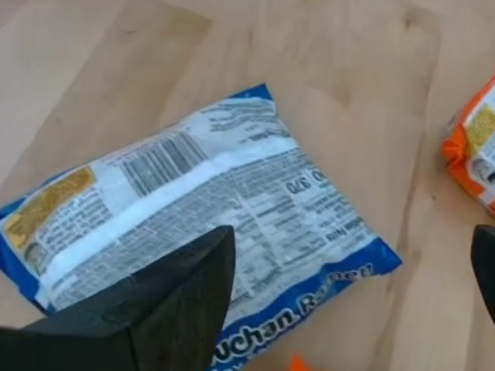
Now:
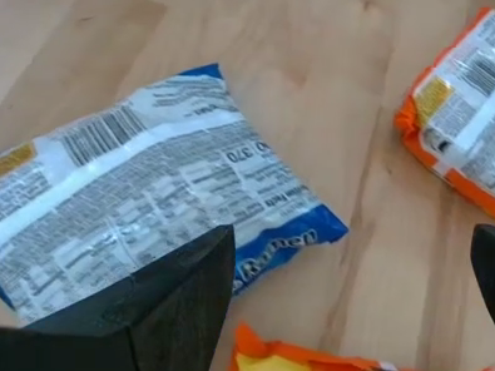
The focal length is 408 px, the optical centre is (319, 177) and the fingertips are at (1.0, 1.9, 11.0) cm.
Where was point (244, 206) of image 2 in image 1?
[308, 241]
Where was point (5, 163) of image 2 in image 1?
[63, 188]
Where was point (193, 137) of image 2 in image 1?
[253, 167]
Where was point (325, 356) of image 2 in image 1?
out of view
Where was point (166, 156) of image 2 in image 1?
[228, 187]
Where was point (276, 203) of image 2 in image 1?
[337, 237]
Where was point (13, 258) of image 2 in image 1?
[76, 290]
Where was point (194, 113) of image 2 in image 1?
[250, 139]
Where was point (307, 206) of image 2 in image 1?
[365, 239]
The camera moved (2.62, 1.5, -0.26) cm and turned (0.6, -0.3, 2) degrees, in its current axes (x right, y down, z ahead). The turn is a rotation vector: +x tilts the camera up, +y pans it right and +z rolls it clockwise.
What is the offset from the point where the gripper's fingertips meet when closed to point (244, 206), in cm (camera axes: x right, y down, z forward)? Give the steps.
Match in image 1: (308, 241)
Lens distortion: small
Corrected for the turn = (308, 241) rotated by (-0.6, 0.3, -2) degrees = (312, 246)
Disparity in x = 312 − 244 = 68 px
Pixels from centre = 312 − 319 = -7 px
Depth = (focal length × move right − pixels from centre × move ahead) ÷ disparity = (408 × 2.62 − (-7) × (-0.26)) ÷ 68 = (1068.96 − 1.82) ÷ 68 = 1067.14 ÷ 68 = 15.7 cm
Right of the camera = (x − centre x) × depth ÷ focal length = (244 − 319) × 15.7 ÷ 408 = -2.9 cm
Down from the camera = (y − centre y) × depth ÷ focal length = (206 − 177) × 15.7 ÷ 408 = 1.1 cm
From the fingertips = (right, down, depth) − fingertips = (-2.9, 1.1, 15.7) − (1.0, 1.9, 11.0) = (-3.9, -0.8, 4.7) cm
Is that point where the fingertips would close? no
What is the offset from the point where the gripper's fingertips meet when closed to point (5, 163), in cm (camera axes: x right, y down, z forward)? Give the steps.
Match in image 1: (63, 188)
Lens distortion: small
Corrected for the turn = (63, 188) rotated by (-0.6, 0.3, -2) degrees = (66, 201)
Disparity in x = 66 − 5 = 61 px
Pixels from centre = 66 − 319 = -253 px
Depth = (focal length × move right − pixels from centre × move ahead) ÷ disparity = (408 × 2.62 − (-253) × (-0.26)) ÷ 61 = (1068.96 − 65.78) ÷ 61 = 1003.18 ÷ 61 = 16.4 cm
Right of the camera ≈ -12.8 cm
Down from the camera ≈ -0.6 cm
From the fingertips = (right, down, depth) − fingertips = (-12.8, -0.6, 16.4) − (1.0, 1.9, 11.0) = (-13.8, -2.5, 5.4) cm
Is that point where the fingertips would close? no
